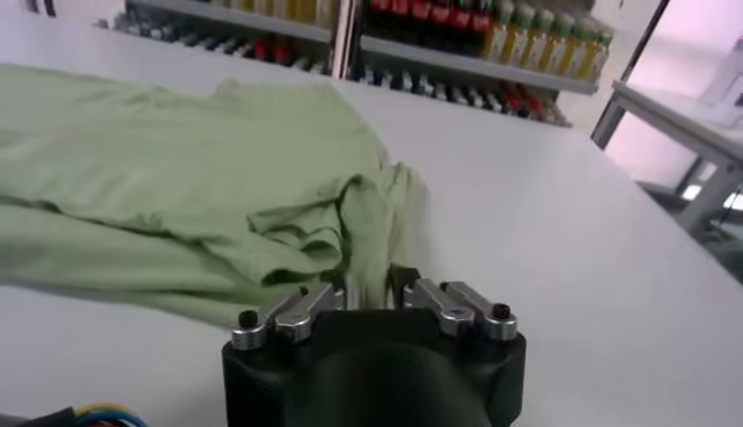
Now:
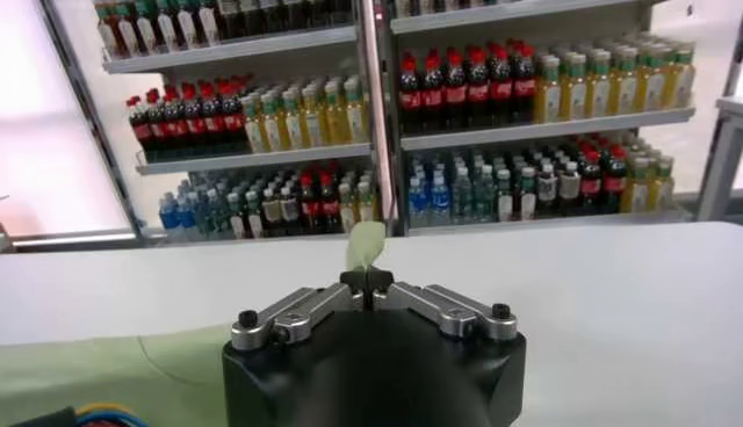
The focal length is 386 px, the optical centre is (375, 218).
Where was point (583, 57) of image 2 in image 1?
[533, 12]
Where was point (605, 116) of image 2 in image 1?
[535, 72]
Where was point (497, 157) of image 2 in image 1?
[440, 83]
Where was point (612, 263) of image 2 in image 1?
[498, 129]
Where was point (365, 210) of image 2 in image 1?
hidden
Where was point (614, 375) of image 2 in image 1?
[478, 166]
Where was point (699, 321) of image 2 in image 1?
[535, 160]
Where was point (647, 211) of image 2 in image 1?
hidden
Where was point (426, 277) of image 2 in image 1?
[372, 104]
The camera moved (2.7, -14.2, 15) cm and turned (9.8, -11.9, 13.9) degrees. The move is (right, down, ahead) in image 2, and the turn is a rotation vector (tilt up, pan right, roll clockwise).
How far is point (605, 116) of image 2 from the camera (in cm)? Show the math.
Same point in image 1: (535, 72)
Lens distortion: small
Without the rotation = (535, 72) rotated by (-9.8, 11.9, -13.9) degrees = (590, 87)
Shift in y = 87 - 116 = -29 px
Pixels from centre = 87 - 218 = -131 px
Depth = (focal length * move down - pixels from centre * move ahead) / shift = (386 * (-14.2) - (-131) * 15) / (-29) = (-5481.2 - (-1965)) / (-29) = -3516.2 / (-29) = 121.2 cm
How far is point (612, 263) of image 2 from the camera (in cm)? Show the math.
Same point in image 1: (498, 129)
Lens distortion: small
Without the rotation = (498, 129) rotated by (-9.8, 11.9, -13.9) degrees = (568, 153)
Shift in y = 153 - 263 = -110 px
Pixels from centre = 153 - 218 = -65 px
Depth = (focal length * move down - pixels from centre * move ahead) / shift = (386 * (-14.2) - (-65) * 15) / (-110) = (-5481.2 - (-975)) / (-110) = -4506.2 / (-110) = 41.0 cm
